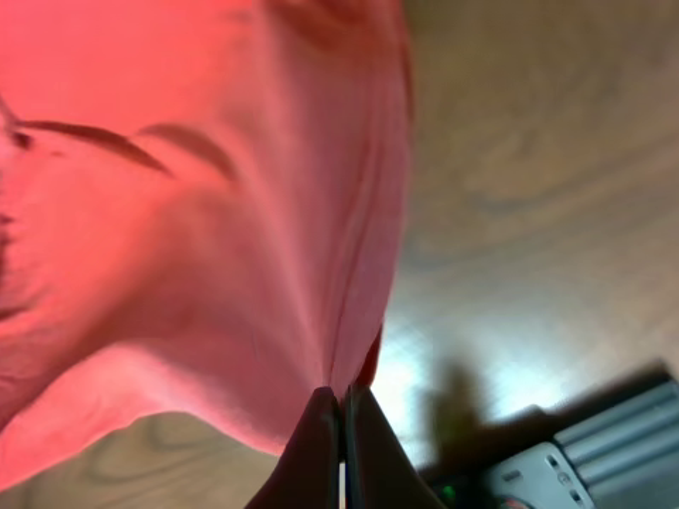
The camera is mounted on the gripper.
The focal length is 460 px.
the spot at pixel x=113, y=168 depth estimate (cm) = 40
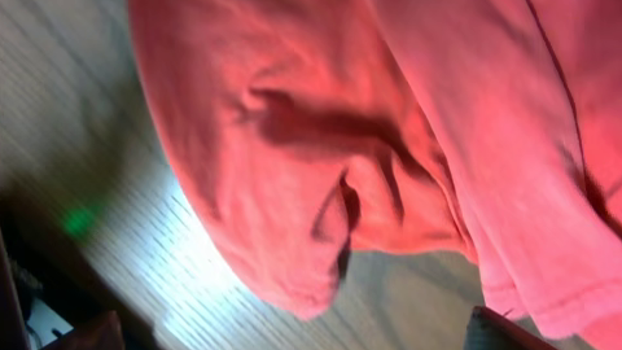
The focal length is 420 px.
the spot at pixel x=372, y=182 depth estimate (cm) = 20
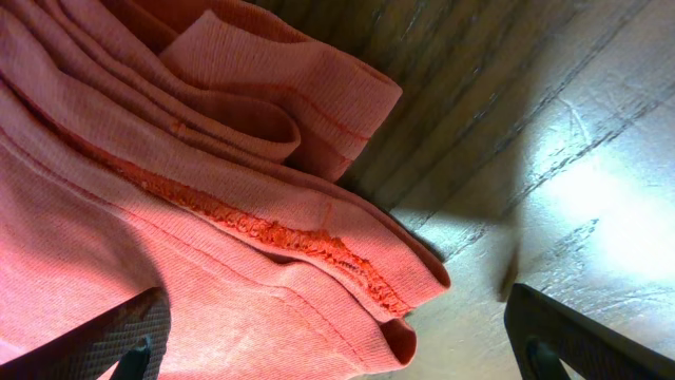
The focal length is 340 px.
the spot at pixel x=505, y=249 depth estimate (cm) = 9
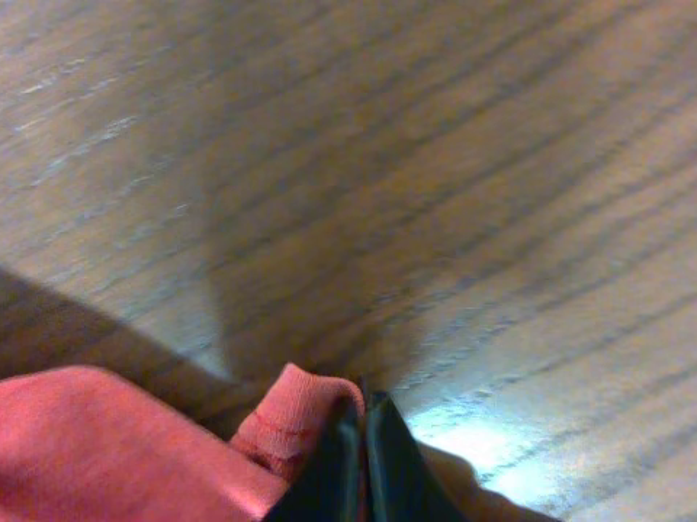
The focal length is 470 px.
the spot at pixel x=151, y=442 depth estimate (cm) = 9
